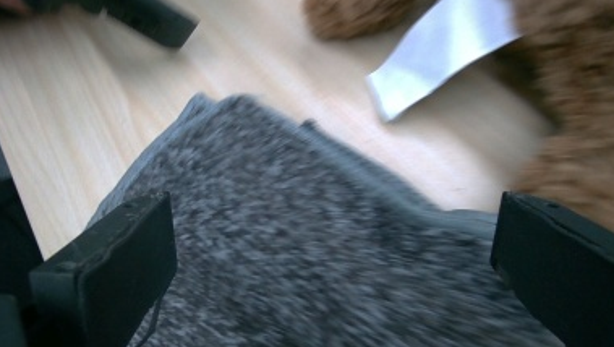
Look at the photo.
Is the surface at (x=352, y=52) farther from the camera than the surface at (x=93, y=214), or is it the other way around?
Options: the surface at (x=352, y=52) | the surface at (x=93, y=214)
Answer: the surface at (x=352, y=52)
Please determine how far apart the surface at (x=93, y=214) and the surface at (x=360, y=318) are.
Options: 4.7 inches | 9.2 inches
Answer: 4.7 inches
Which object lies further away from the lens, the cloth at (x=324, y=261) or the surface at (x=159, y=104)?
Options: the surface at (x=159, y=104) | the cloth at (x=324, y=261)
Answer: the surface at (x=159, y=104)
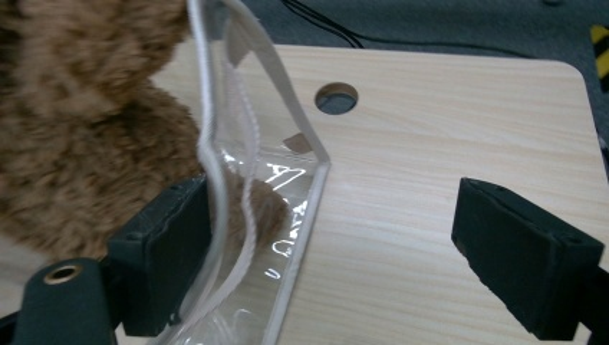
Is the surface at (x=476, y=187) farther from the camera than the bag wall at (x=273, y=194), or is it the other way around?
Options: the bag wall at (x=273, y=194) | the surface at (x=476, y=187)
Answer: the bag wall at (x=273, y=194)
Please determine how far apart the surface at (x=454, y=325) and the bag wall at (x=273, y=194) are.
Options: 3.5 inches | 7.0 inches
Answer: 7.0 inches
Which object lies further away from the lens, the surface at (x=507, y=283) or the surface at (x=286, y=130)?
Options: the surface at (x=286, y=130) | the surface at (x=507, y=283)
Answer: the surface at (x=286, y=130)
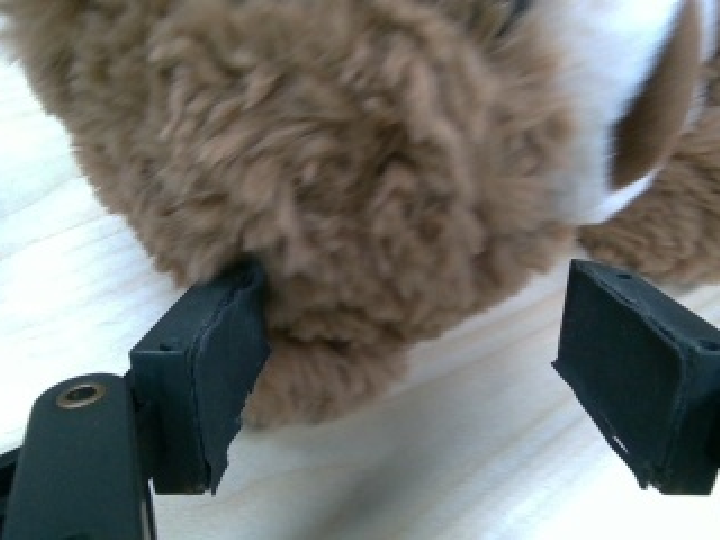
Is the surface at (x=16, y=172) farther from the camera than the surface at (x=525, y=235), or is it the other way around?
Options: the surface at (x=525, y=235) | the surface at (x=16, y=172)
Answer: the surface at (x=16, y=172)
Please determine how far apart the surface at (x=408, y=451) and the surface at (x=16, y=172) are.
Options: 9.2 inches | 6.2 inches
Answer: 6.2 inches
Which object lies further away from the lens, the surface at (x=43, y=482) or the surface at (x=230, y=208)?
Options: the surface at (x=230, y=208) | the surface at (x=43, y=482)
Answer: the surface at (x=230, y=208)
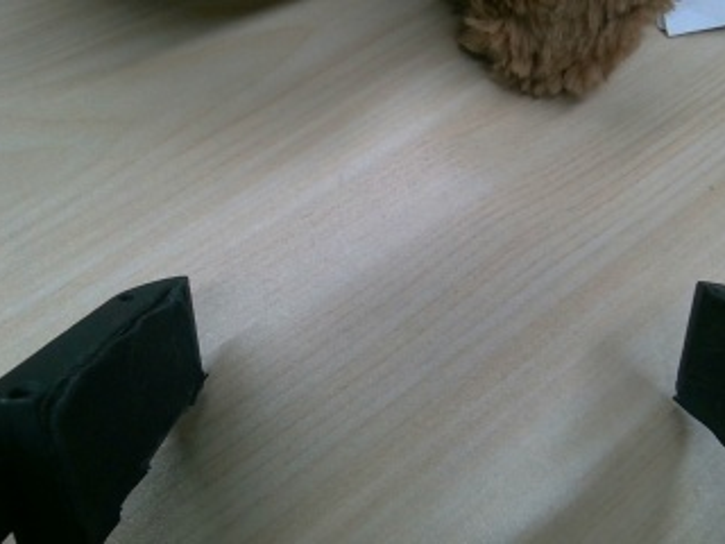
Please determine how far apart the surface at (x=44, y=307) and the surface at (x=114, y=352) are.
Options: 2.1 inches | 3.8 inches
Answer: 2.1 inches
